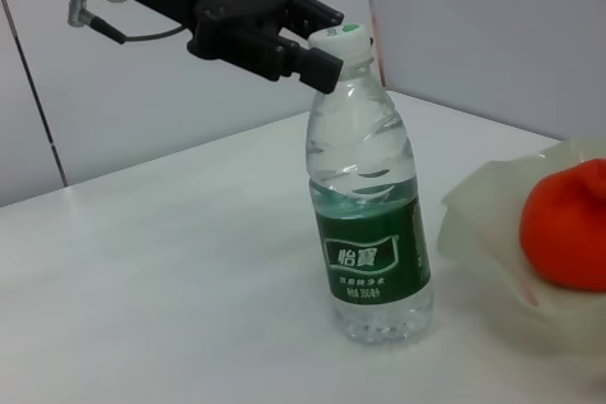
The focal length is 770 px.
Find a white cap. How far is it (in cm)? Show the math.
Pixel: (347, 42)
Opposite edges: (322, 49), (371, 42)
Size in the image = sqrt((371 - 322)**2 + (49 - 42)**2) = 49 px
Physical size ~ 2.6 cm
Depth = focal length * physical size / size in the image = 770 * 2.6 / 49 = 40.9 cm
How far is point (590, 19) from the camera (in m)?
0.61
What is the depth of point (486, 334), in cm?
44.6
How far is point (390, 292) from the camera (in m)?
0.43
